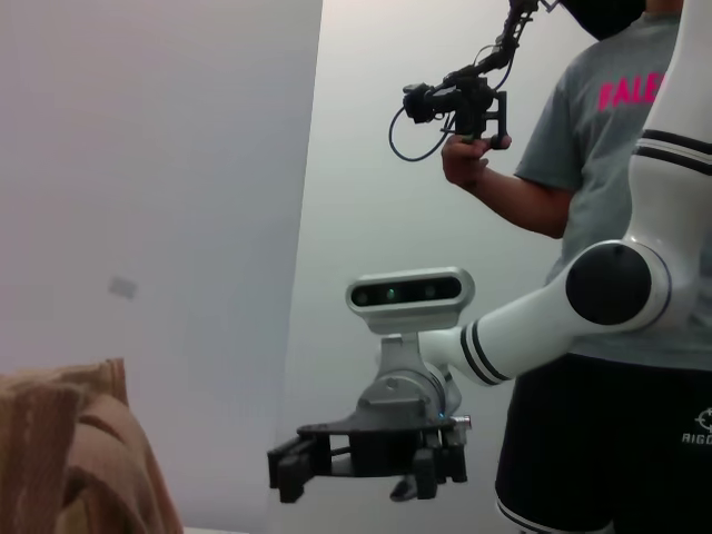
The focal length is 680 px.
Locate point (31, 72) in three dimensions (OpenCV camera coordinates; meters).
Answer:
(-0.388, -0.242, 0.838)

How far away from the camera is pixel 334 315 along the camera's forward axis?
207.5 cm

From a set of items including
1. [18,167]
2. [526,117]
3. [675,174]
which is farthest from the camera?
[526,117]

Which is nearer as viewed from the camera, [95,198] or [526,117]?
[95,198]

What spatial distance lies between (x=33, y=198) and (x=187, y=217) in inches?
7.28

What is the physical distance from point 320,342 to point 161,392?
1.241 meters

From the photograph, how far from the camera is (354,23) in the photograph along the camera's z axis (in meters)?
2.169

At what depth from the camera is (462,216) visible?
211.3 cm

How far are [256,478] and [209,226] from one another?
1.050 feet

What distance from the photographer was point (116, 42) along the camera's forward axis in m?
0.843

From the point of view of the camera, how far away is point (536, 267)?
211.1 centimetres

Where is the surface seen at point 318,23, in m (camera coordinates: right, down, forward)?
(-0.038, -0.311, 0.861)

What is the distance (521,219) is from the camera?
1073 mm

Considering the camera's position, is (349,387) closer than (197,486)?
No

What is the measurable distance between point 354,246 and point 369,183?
0.679ft

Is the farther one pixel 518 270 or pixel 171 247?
pixel 518 270

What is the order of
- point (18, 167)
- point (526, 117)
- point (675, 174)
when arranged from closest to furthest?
point (675, 174)
point (18, 167)
point (526, 117)

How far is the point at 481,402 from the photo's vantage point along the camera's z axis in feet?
6.144

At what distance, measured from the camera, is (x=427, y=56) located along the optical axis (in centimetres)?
215.2

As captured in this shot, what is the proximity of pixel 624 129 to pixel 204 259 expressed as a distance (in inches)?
22.70

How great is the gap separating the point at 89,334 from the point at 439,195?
4.774 ft

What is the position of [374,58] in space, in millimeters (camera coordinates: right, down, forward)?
(82, -671, 2155)

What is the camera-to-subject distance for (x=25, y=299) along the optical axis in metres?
0.829
